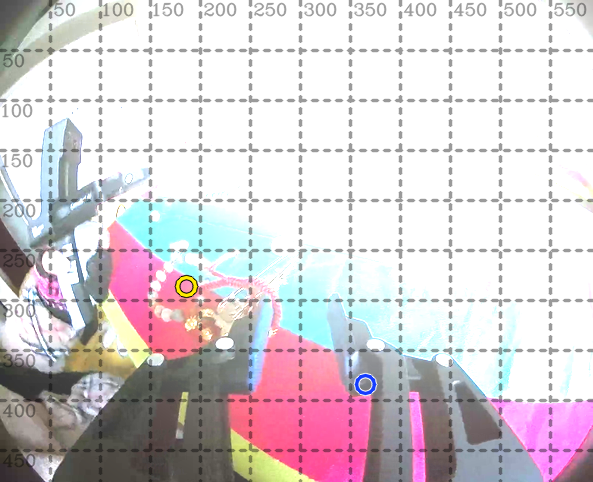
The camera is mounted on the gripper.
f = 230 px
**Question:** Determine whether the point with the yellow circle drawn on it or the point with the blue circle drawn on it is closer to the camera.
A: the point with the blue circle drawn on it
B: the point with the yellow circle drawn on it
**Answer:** A

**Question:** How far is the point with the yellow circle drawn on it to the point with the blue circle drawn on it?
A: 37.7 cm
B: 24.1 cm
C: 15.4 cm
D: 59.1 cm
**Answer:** C

